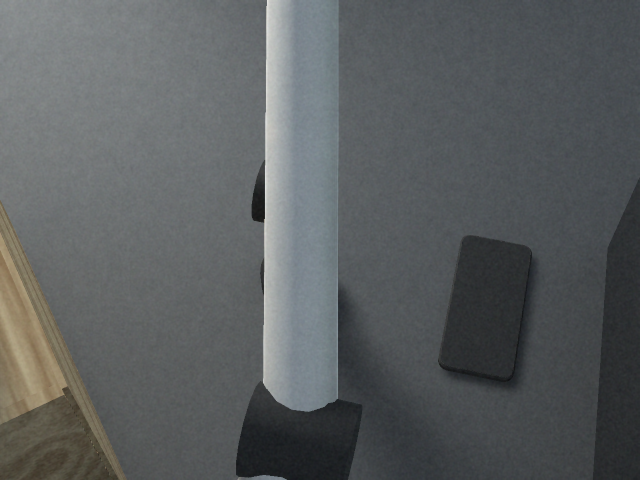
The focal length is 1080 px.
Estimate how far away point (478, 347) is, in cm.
100.0
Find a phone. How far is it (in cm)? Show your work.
Pixel: (486, 308)
Edge pixels: (449, 301), (522, 315)
Size in the image = sqrt((522 - 449)**2 + (315 - 301)**2) = 74 px
Actual size ~ 7.0 cm
Depth = focal length * actual size / size in the image = 1080 * 7.0 / 74 = 102.2 cm
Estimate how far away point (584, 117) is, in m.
1.142
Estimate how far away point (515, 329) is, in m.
1.009
